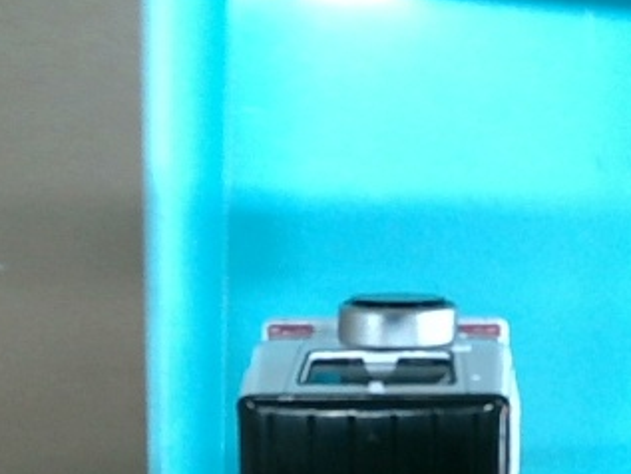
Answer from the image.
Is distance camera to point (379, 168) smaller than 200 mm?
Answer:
no
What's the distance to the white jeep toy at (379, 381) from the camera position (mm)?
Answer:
Roughly 130 mm from the viewpoint.
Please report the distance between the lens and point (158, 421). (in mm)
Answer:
Maybe 212 mm.
